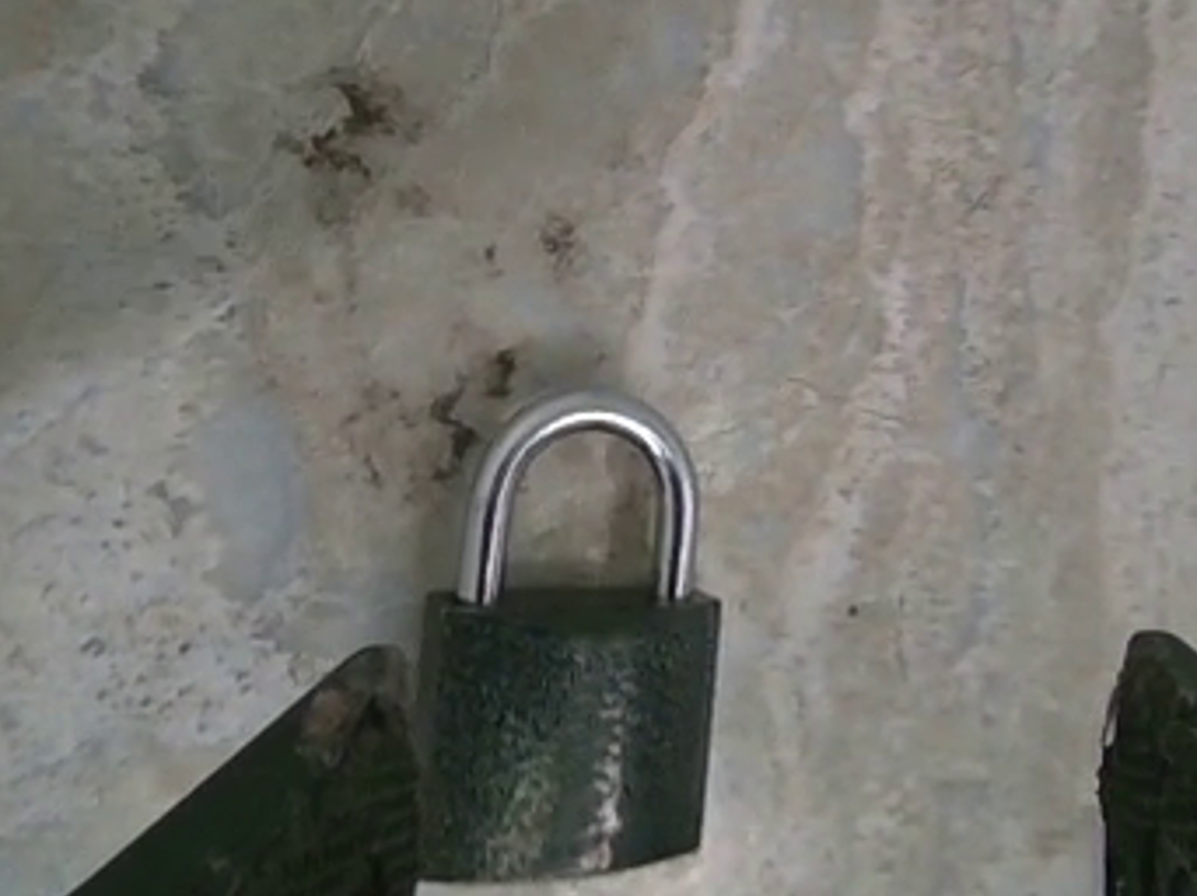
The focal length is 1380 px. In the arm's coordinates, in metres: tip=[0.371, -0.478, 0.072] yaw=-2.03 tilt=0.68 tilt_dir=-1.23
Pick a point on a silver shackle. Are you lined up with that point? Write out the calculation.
Silver shackle: pixel (589, 411)
Where the gripper would land if lowered straight down: (501, 552)
Offset right in the picture ~ 0.010 m
Offset up in the picture ~ 0.014 m
Picture right, in the arm's axes = (cos(yaw), sin(yaw)) = (cos(-2.03), sin(-2.03)) = (-0.443, -0.896)
Picture up, in the arm's axes = (-sin(yaw), cos(yaw)) = (0.896, -0.443)
Move = offset right * picture right + offset up * picture up = 0.010 * (-0.443, -0.896) + 0.014 * (0.896, -0.443) = (0.008, -0.015) m
Goal = tip + move = (0.371, -0.478) + (0.008, -0.015) = (0.379, -0.493) m
Length of the move = sqrt(0.008**2 + (-0.015)**2) = 0.017 m
Lined up (within 0.02 m)? 0.017 < 0.02, so yes
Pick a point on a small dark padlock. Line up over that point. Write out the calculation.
Small dark padlock: pixel (565, 694)
Where the gripper would land if lowered straight down: (501, 552)
Offset right in the picture ~ 0.005 m
Offset up in the picture ~ -0.014 m
Picture right, in the arm's axes = (cos(yaw), sin(yaw)) = (cos(-2.03), sin(-2.03)) = (-0.443, -0.896)
Picture up, in the arm's axes = (-sin(yaw), cos(yaw)) = (0.896, -0.443)
Move = offset right * picture right + offset up * picture up = 0.005 * (-0.443, -0.896) + (-0.014) * (0.896, -0.443) = (-0.015, 0.002) m
Goal = tip + move = (0.371, -0.478) + (-0.015, 0.002) = (0.356, -0.476) m
Length of the move = sqrt((-0.015)**2 + 0.002**2) = 0.015 m
Already lined up (within 0.02 m)? 0.015 < 0.02, so yes
